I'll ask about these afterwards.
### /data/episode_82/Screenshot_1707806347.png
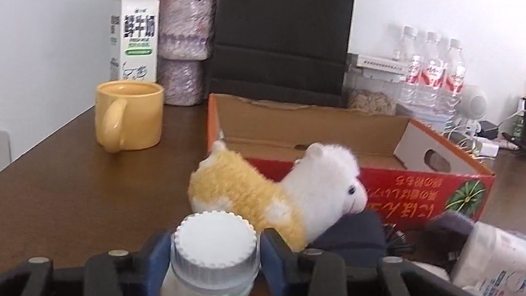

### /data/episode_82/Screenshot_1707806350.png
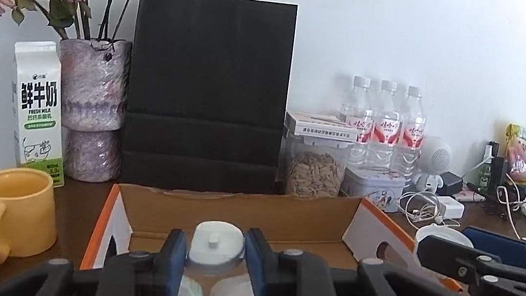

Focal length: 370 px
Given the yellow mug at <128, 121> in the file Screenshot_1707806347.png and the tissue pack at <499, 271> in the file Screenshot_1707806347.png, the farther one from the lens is the yellow mug.
